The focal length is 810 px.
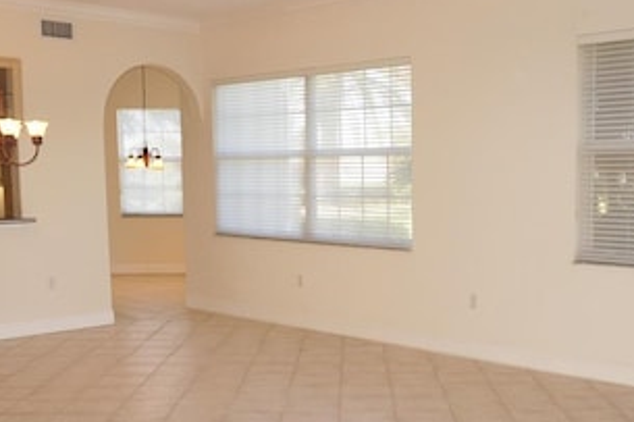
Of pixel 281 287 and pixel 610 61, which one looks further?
pixel 281 287

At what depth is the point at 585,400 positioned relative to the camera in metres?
4.73

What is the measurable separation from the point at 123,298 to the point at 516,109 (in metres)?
5.18

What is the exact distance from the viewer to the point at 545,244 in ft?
18.0

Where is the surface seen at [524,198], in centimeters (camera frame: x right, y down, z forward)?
(146, -9, 559)

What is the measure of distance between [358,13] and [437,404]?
339 centimetres

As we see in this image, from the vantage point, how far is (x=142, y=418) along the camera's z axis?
457cm

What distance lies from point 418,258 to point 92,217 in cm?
303

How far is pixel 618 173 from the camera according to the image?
5149 millimetres

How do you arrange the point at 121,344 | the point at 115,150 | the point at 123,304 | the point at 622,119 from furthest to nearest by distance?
the point at 115,150
the point at 123,304
the point at 121,344
the point at 622,119

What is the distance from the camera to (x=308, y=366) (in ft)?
18.8

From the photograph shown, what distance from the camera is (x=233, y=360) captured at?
234 inches

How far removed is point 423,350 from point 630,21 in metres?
2.80

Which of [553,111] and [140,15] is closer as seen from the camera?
[553,111]

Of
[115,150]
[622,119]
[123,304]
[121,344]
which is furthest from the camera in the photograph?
[115,150]

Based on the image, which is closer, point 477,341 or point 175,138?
point 477,341

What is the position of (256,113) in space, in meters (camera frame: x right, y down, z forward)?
(-0.55, -0.89, 7.69)

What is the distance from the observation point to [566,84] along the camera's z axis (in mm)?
5352

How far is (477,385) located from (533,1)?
2.62m

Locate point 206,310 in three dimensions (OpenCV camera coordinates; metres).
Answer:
(-1.09, 1.01, 8.14)

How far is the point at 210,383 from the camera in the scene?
5307mm

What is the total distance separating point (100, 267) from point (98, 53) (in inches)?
74.5

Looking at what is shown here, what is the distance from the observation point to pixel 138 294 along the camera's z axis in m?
9.34
